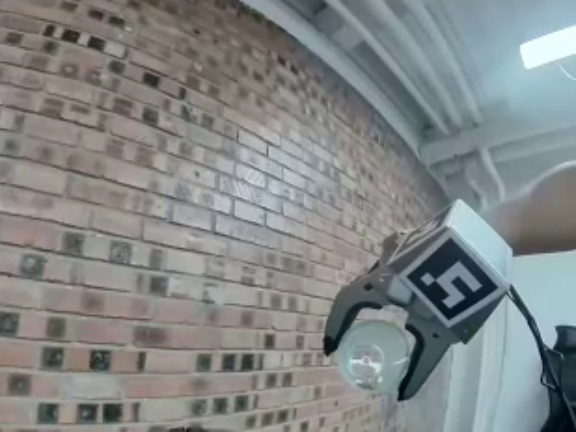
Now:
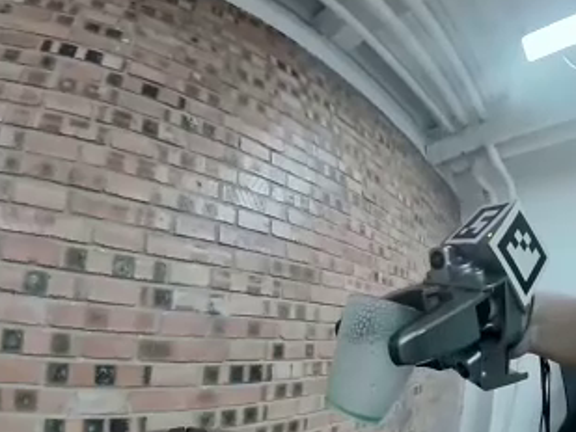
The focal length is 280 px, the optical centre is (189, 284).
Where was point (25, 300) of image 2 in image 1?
[21, 284]
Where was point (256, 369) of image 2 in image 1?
[248, 358]
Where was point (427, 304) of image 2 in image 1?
moved
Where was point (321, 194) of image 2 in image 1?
[315, 189]
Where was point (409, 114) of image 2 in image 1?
[404, 115]
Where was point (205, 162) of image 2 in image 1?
[204, 153]
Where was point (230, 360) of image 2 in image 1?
[222, 348]
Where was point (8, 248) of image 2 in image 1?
[5, 231]
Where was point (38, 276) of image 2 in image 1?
[34, 260]
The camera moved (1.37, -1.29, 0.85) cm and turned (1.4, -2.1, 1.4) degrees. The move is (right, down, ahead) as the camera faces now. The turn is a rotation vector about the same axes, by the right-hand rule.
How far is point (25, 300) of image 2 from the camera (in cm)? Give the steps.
In image 1: (21, 284)
Lens distortion: too large to triangulate
Depth by eye ≈ 51.0 cm
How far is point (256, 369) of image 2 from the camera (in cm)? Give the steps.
In image 1: (248, 358)
Lens distortion: small
Corrected for the turn = (248, 358) rotated by (-1.4, 2.1, -1.4) degrees = (261, 364)
Shift in x = 261 - 256 = 5 px, too small to triangulate
Depth by eye ≈ 74.0 cm
